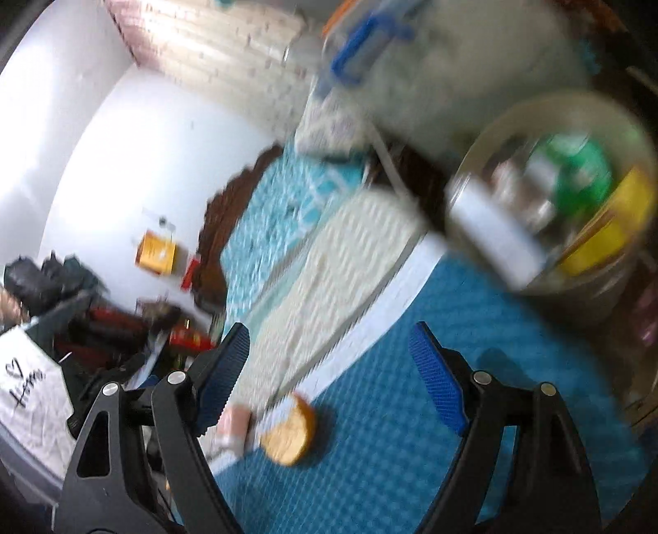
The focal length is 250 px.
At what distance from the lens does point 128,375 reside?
0.228 meters

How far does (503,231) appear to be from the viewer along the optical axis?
16.4cm

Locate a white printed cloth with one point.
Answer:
[28, 403]

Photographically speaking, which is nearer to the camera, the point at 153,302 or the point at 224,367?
the point at 224,367

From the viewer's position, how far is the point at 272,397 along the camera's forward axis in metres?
0.336

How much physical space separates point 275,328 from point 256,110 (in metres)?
2.121

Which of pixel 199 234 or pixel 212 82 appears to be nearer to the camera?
pixel 212 82

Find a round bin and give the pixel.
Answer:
(575, 197)

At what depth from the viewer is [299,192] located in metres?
1.163

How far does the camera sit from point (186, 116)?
6.374ft

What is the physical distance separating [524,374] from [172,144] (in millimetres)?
2791

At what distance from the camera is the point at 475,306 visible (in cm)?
14.5

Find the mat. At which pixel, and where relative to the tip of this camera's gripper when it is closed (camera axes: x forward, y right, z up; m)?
(411,411), offset (0.018, 0.055, -0.063)

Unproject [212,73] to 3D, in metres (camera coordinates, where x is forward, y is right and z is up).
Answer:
(1.468, -0.954, 1.565)

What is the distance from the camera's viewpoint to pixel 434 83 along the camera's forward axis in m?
0.255

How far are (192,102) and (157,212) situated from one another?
47.06 inches

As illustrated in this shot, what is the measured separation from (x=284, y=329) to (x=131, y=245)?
2.455 m

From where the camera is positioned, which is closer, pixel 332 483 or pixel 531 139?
pixel 332 483

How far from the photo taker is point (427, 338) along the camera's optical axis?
9.3 centimetres

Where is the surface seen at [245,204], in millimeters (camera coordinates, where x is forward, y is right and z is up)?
(2230, -776, 561)
